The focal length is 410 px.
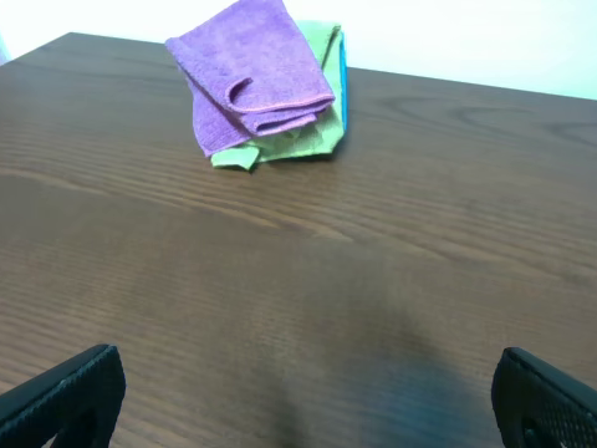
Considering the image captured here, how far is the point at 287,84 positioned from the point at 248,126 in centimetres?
5.3

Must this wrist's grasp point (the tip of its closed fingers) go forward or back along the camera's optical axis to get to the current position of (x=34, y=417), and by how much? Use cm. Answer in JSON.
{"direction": "back", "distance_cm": 2.8}

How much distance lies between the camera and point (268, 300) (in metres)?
0.28

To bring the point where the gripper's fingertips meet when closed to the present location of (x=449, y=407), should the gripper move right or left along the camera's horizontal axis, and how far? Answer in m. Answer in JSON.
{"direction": "right", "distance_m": 0.086}

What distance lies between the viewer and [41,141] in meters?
0.42

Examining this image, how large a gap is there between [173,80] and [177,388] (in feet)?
1.41

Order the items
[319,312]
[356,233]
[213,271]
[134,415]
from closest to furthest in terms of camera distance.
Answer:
[134,415] → [319,312] → [213,271] → [356,233]

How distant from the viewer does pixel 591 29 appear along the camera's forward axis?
50.1 centimetres

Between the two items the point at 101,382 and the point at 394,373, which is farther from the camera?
the point at 394,373

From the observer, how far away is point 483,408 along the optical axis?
230mm

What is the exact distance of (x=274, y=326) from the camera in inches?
10.53

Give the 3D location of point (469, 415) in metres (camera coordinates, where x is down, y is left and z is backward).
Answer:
(0.109, -0.097, -0.226)

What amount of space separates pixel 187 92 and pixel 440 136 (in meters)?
0.31

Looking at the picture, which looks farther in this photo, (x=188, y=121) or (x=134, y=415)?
(x=188, y=121)

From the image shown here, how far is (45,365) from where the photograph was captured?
0.800 feet

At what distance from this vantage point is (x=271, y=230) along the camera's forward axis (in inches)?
13.12

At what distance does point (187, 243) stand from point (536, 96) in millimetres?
497

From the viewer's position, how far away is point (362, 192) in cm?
37.4

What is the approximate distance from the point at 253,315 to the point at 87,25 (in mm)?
658

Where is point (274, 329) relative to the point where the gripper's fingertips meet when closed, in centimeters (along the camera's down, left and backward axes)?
(3.5, 1.7, -17.1)

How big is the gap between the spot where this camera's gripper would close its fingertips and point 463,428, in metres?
0.17

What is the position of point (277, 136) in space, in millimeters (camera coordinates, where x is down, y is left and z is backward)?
(-81, 19, -374)

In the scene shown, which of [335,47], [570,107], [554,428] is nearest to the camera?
[554,428]

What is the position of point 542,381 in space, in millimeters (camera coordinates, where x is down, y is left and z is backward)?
(30, -47, -75)

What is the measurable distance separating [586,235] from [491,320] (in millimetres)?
141

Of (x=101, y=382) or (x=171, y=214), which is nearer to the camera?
(x=101, y=382)

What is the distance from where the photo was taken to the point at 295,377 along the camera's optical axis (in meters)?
0.24
